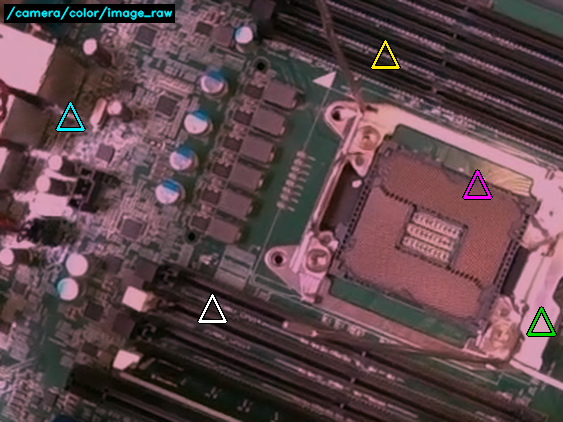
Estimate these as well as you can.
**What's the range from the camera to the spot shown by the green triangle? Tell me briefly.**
Roughly 19.3 centimetres.

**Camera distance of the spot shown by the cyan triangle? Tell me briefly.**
Looks like 21.3 centimetres.

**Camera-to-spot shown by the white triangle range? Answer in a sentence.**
I'd estimate 20.8 centimetres.

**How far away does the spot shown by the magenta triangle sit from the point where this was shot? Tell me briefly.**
Maybe 20.6 centimetres.

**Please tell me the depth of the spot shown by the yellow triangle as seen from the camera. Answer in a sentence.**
It's roughly 21.0 centimetres from the lens.

